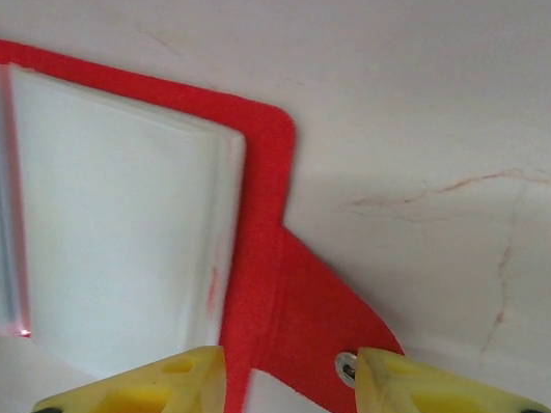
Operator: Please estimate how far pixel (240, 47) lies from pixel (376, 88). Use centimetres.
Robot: 3
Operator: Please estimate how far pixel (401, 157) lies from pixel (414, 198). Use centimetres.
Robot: 1
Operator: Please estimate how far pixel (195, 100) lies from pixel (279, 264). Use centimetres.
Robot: 5
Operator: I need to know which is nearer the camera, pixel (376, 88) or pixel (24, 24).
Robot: pixel (376, 88)
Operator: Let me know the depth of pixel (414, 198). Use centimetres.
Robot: 9
